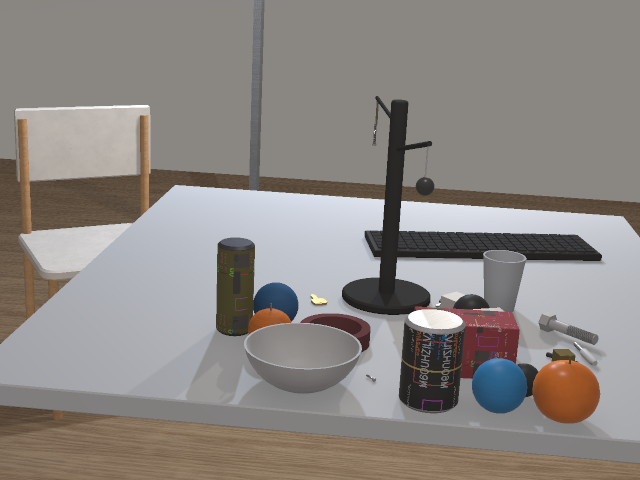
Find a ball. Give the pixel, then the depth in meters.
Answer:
(277, 299), 1.360 meters

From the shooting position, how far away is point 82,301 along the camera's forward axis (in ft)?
4.798

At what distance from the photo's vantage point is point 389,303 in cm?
147.7

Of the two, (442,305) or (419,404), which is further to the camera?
(442,305)

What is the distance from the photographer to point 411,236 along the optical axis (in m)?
1.836

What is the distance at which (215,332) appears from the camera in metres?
1.368

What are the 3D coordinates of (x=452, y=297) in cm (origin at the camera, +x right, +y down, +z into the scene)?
(20.3, 8.8, 145.6)

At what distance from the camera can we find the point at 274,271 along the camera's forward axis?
5.394 feet

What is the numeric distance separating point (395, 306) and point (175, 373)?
39.1 centimetres

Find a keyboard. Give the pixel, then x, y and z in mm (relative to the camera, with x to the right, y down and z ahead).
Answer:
[484, 242], at (315, 5, 1816)

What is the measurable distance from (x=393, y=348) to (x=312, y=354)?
137 mm

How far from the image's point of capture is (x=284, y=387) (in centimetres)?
116.7

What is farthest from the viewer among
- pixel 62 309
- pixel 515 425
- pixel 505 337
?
pixel 62 309

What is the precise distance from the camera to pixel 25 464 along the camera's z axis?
2533 mm

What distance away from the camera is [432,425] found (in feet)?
3.714

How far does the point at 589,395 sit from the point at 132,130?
86.80 inches

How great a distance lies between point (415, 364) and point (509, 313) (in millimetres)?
211

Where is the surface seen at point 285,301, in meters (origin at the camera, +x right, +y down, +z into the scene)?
(-0.050, 0.088, 1.363)
